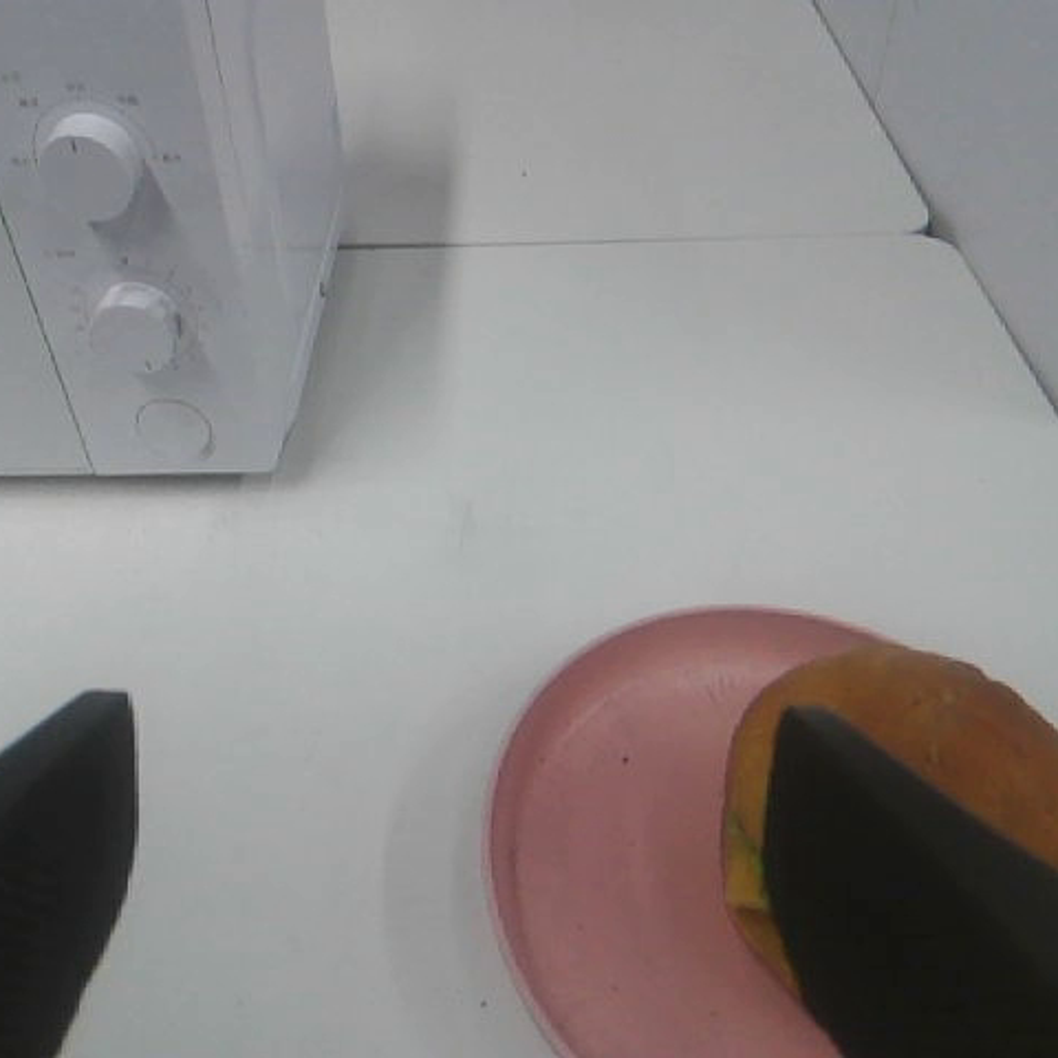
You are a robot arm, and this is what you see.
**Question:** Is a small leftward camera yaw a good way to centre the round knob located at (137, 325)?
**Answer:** yes

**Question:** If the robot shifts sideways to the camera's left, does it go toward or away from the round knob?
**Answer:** toward

